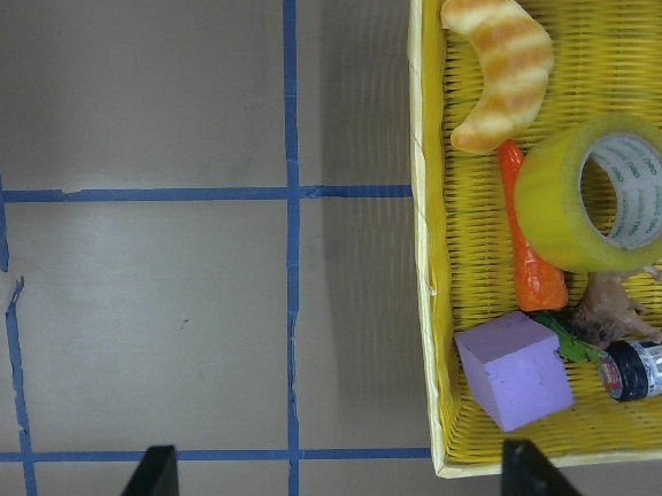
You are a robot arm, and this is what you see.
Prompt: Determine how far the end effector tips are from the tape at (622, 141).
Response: 0.340 m.

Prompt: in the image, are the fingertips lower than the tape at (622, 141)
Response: Yes.

